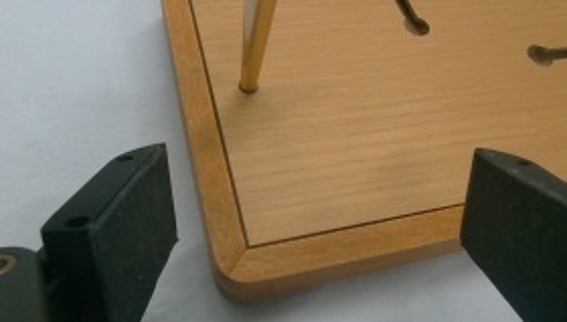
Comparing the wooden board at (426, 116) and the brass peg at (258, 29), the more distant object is the wooden board.
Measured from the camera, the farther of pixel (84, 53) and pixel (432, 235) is pixel (84, 53).
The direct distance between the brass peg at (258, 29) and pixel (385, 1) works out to 0.08 m.
